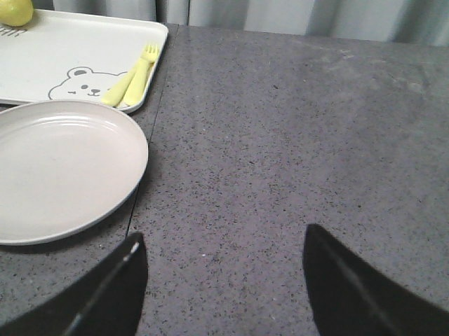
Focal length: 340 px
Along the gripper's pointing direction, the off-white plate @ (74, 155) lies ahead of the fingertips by 26.8 cm.
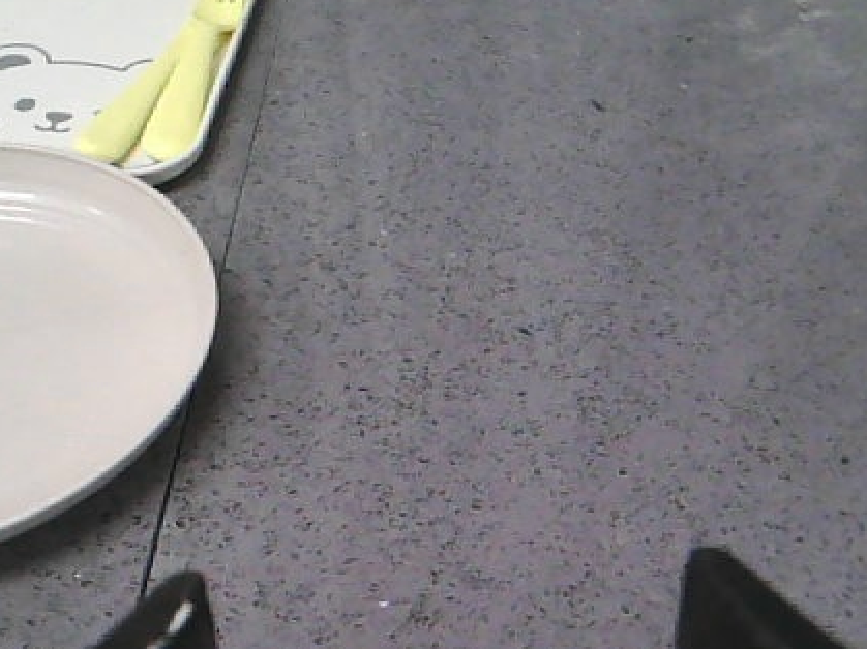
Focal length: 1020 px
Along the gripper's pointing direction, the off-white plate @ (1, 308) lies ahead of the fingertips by 26.9 cm.
